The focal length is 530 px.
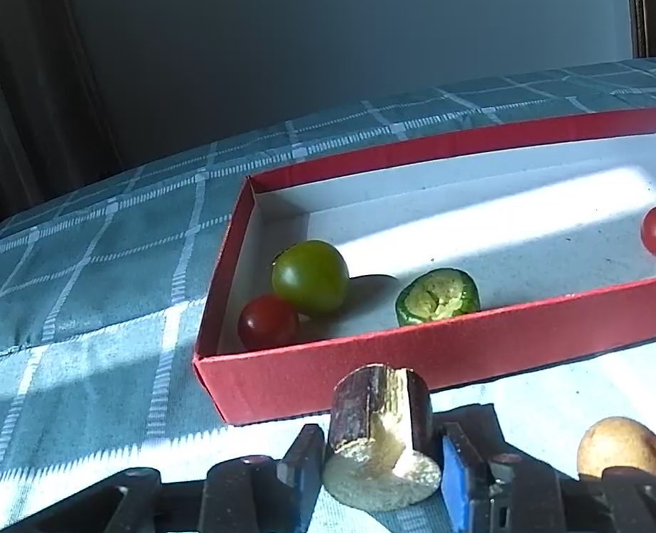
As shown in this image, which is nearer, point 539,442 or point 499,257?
point 539,442

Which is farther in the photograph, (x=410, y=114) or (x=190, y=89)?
(x=190, y=89)

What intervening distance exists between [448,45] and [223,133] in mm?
550

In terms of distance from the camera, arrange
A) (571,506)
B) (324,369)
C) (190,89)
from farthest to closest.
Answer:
(190,89)
(324,369)
(571,506)

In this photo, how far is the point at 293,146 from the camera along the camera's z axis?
47.5 cm

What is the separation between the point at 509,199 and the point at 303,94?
92.7 centimetres

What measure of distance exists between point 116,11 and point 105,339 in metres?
1.097

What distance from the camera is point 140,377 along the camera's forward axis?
237 mm

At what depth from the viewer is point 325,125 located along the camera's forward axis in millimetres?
556

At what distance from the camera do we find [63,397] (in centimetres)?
23.8

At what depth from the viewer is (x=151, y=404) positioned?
0.720ft

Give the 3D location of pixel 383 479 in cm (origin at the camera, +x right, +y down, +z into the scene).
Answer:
(1.4, 5.7, 13.3)

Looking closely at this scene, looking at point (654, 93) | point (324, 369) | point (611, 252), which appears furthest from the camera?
point (654, 93)

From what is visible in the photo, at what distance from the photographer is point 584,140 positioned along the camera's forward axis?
0.328 m

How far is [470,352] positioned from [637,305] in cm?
6.5

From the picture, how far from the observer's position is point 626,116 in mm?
322

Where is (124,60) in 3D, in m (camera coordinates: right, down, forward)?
(-0.493, -0.494, 1.138)

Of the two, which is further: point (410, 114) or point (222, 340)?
point (410, 114)

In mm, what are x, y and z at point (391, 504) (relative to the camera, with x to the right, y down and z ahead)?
(17, 67, 138)

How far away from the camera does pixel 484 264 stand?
0.825 ft

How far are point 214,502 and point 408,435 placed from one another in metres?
0.065

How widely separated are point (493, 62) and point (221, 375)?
1072mm

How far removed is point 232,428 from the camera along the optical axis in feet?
0.645
